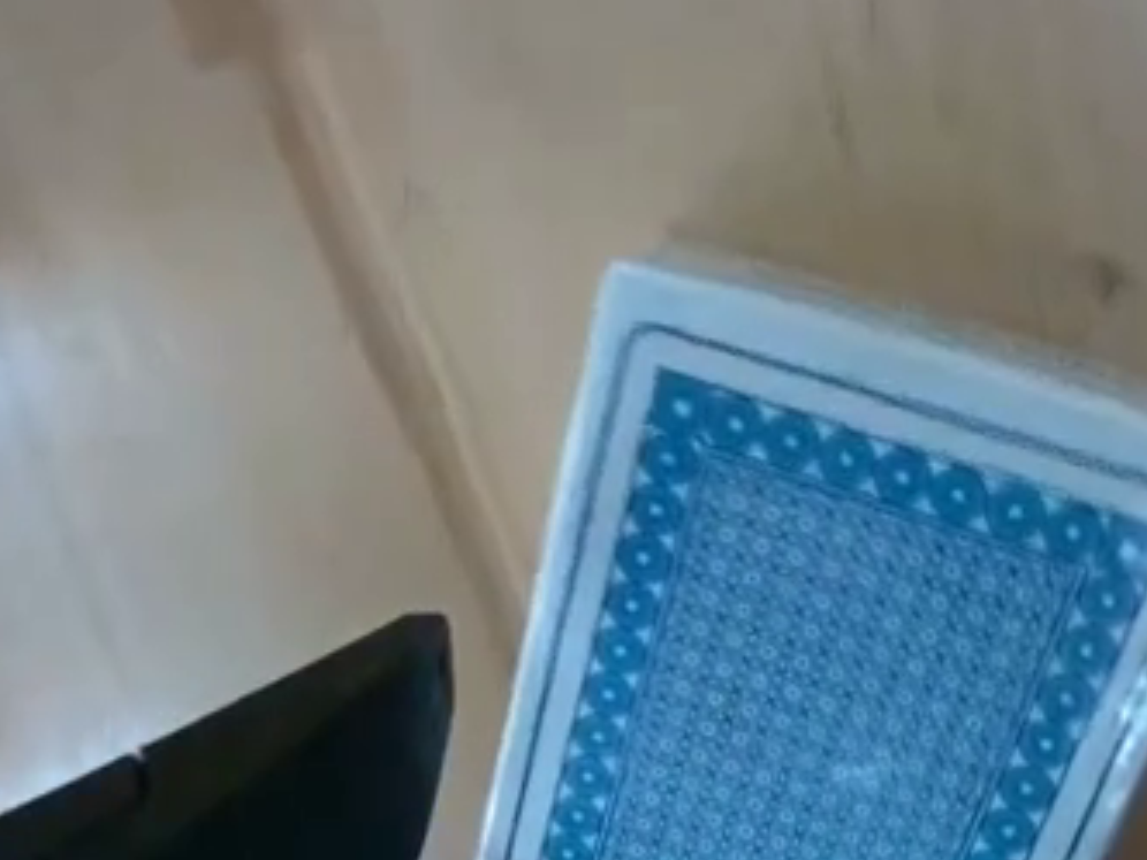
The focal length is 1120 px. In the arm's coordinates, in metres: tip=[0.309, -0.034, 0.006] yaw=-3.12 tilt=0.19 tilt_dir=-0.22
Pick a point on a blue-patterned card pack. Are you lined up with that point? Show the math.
Blue-patterned card pack: at (899, 533)
Spot straight below the gripper: (848, 654)
Gap right in the picture ≈ 0.004 m
Gap up in the picture ≈ 0.014 m
Picture right, in the arm's axes = (cos(yaw), sin(yaw)) = (cos(-3.12), sin(-3.12)) = (-1.000, -0.022)
Picture up, in the arm's axes = (-sin(yaw), cos(yaw)) = (0.022, -1.000)
Move = gap right · picture right + gap up · picture up = 0.004 · (-1.000, -0.022) + 0.014 · (0.022, -1.000) = (-0.004, -0.014) m
Target = tip + move = (0.309, -0.034) + (-0.004, -0.014) = (0.305, -0.048) m
Distance to move = √((-0.004)² + (-0.014)²) = 0.015 m
Lined up (within 0.02 m)? 0.015 < 0.02, so yes
